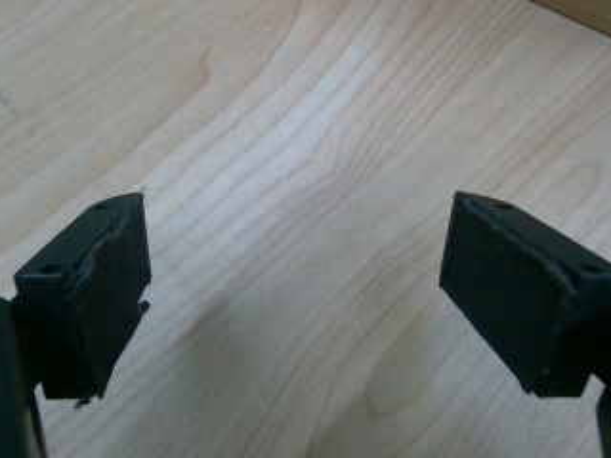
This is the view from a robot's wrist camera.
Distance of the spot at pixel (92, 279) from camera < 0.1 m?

yes

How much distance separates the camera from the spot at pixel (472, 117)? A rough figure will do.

Close to 15 cm.

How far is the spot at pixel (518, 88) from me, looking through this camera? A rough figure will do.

Roughly 15 cm.

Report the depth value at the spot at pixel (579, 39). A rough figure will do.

16 cm, roughly.

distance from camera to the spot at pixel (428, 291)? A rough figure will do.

Maybe 12 cm.

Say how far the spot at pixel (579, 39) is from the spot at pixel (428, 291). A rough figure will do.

It's about 12 cm.

